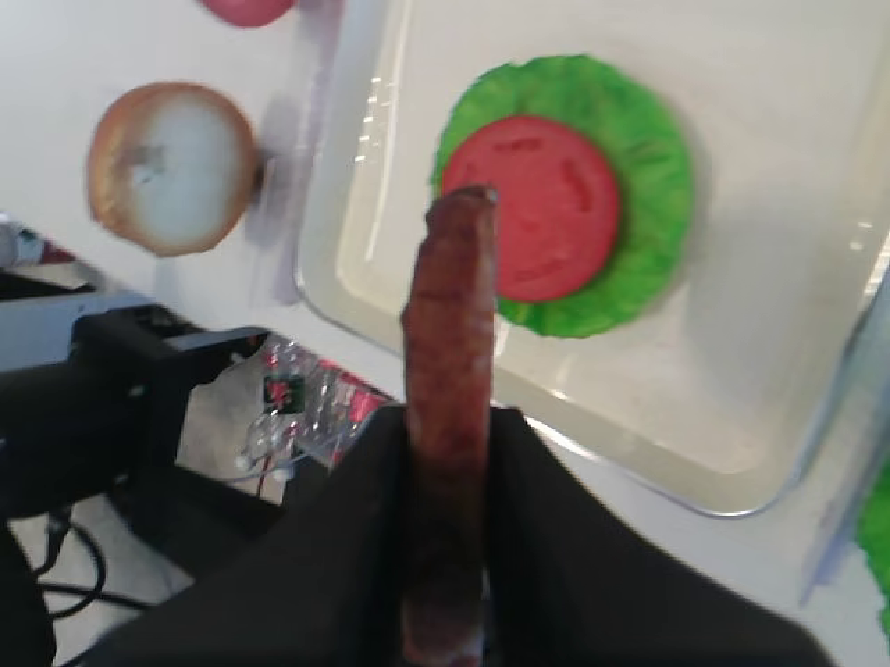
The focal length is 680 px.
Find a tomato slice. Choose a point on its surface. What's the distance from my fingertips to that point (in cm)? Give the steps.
Where the fingertips would meet: at (446, 451), depth ~ 12.2 cm
Tomato slice: at (554, 181), depth ~ 28.2 cm
Forward = object depth - fingertip depth = 28.2 - 12.2 = 16.0 cm
Right of the fingertips ~ 4.4 cm
Down from the fingertips ~ -8.0 cm
Straight-line distance = sqrt(forward**2 + right**2 + down**2) = sqrt(16.0**2 + 4.4**2 + (-8.0)**2) = 18.4 cm
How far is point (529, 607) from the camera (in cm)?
7.3
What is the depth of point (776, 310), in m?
0.28
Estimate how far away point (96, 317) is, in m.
0.49
